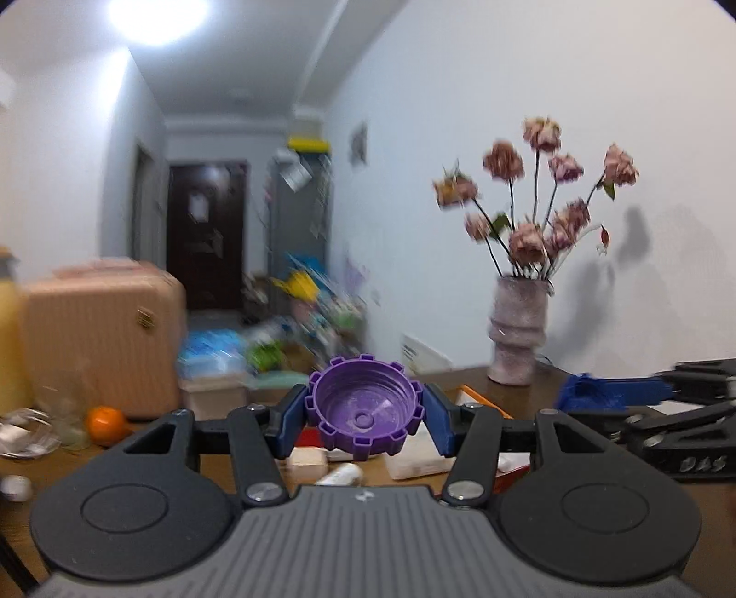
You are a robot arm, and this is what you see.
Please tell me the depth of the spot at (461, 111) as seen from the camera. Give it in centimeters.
117.3 centimeters

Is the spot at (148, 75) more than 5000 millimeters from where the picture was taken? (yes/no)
no

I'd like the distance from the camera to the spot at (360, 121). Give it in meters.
2.275 meters

